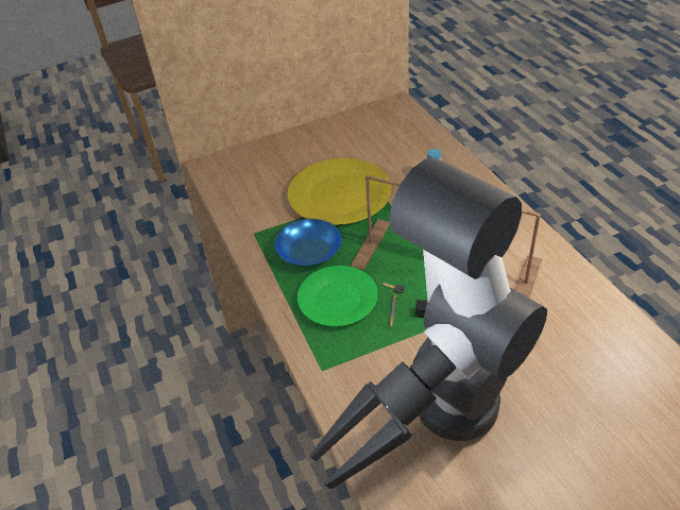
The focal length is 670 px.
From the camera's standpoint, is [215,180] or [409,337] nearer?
[409,337]

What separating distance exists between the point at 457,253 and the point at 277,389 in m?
1.41

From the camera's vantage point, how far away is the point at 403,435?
84.7 centimetres

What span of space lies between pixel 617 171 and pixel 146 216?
1908 mm

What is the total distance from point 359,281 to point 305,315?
0.14 metres

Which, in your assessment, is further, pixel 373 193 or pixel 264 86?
pixel 264 86

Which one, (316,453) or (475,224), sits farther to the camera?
(316,453)

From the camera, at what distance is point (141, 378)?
214.6cm

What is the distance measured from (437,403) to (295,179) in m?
0.72

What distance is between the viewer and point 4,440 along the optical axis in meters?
2.02

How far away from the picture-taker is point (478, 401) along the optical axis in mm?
1064

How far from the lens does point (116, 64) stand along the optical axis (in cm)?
268.5

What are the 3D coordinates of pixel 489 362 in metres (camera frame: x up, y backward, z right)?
(-0.135, -0.845, 0.187)

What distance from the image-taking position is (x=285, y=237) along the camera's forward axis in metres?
1.50

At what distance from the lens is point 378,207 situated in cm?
155.1

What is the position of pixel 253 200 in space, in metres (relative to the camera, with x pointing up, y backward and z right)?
(0.132, -1.628, -0.210)

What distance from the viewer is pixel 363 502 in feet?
3.52
